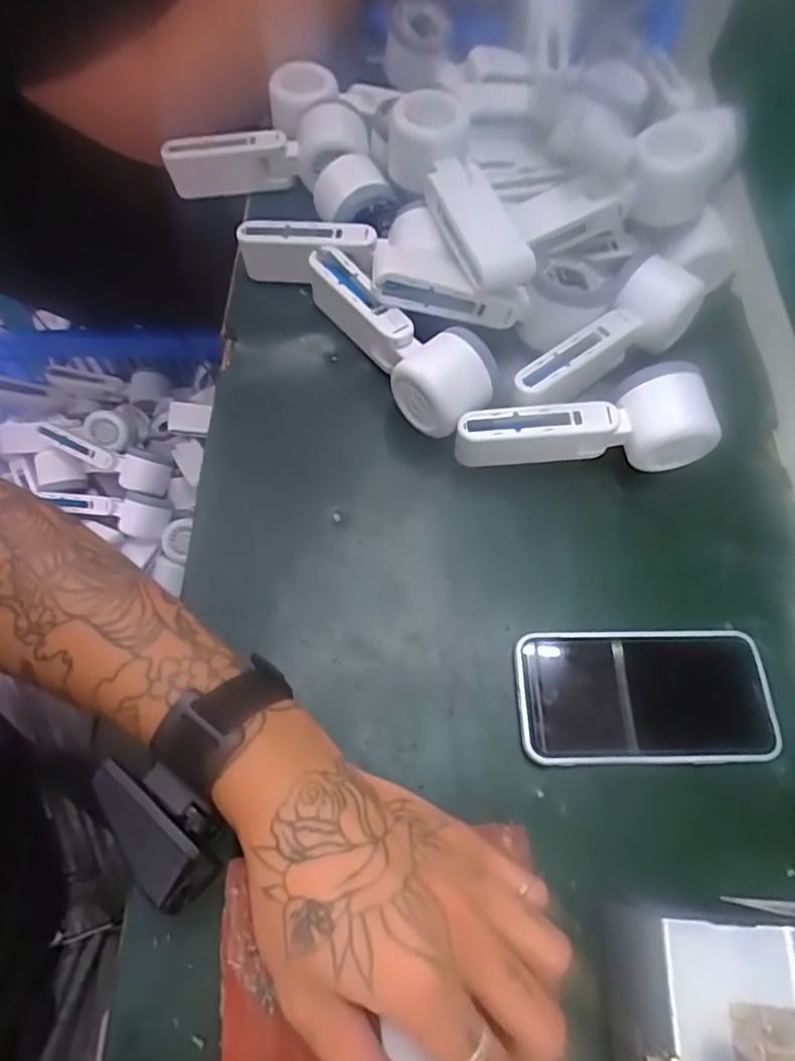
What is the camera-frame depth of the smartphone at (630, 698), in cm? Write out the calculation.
Edge pixels: (516, 700), (772, 697)
Real size across the line of sight ≈ 14.8 cm
Apparent size = sqrt((772 - 516)^2 + (700 - 697)^2) = 256 px
Focal length ≈ 620 px
Distance = focal length * real size / apparent size = 620 * 14.8 / 256 = 35.8 cm
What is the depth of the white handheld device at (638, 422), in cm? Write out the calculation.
Edge pixels: (457, 461), (709, 395)
Real size across the line of sight ≈ 17.3 cm
Apparent size = sqrt((709 - 457)^2 + (461 - 395)^2) = 260 px
Distance = focal length * real size / apparent size = 620 * 17.3 / 260 = 41.3 cm
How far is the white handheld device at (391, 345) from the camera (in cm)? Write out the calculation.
Edge pixels: (313, 250), (455, 430)
Real size across the line of sight ≈ 16.1 cm
Apparent size = sqrt((455 - 313)^2 + (430 - 250)^2) = 229 px
Distance = focal length * real size / apparent size = 620 * 16.1 / 229 = 43.6 cm
